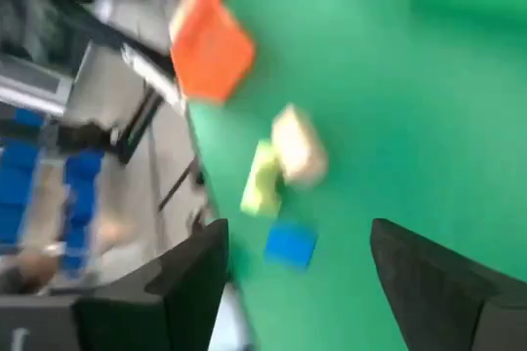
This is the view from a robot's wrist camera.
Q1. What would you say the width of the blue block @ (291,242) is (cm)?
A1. About 4.1 cm, judging by the image.

